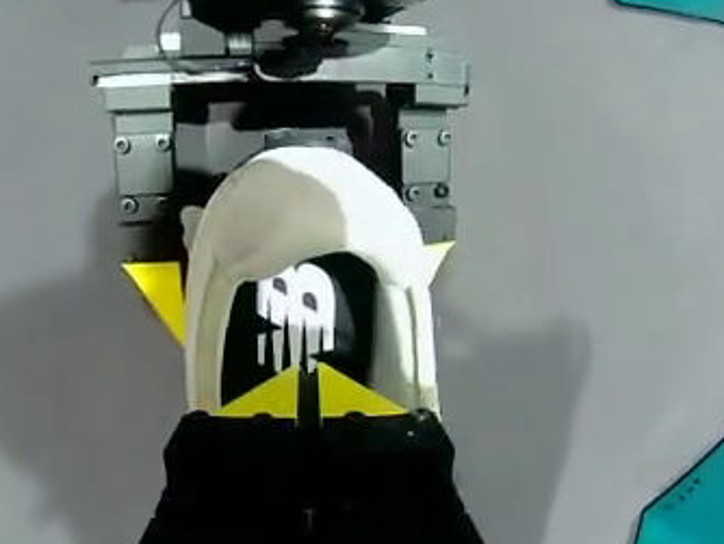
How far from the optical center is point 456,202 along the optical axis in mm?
227

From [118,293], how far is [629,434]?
0.345m

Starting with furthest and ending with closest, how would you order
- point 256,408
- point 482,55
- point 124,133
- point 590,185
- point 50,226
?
point 590,185
point 482,55
point 50,226
point 124,133
point 256,408

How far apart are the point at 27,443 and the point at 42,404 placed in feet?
0.092

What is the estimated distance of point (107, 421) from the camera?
0.625ft

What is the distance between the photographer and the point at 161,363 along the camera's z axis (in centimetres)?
19.5

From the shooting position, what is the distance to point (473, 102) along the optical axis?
0.737ft

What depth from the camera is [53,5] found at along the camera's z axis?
16.0cm

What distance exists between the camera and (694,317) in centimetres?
29.7

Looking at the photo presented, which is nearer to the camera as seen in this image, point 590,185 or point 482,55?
point 482,55

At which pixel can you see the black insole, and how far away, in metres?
(298, 313), 0.168 metres

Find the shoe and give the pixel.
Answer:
[256,204]

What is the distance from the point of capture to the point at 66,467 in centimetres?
18.6

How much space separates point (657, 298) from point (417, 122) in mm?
238

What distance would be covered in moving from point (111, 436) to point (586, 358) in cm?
27.1

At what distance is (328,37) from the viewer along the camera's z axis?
127 millimetres

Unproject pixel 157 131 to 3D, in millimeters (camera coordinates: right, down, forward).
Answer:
(-66, -45, 133)

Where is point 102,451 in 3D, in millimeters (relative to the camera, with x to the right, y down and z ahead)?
(-124, 95, 191)

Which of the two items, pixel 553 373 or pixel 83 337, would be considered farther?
pixel 553 373
